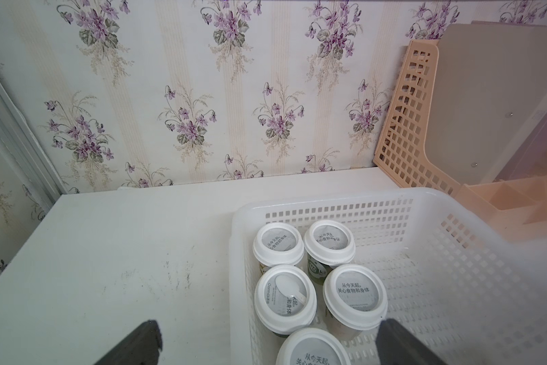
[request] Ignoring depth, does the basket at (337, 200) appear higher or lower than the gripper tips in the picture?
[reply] higher
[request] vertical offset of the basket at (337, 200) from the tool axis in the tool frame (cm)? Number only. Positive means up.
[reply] -7.3
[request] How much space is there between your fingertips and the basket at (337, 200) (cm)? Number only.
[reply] 28.9
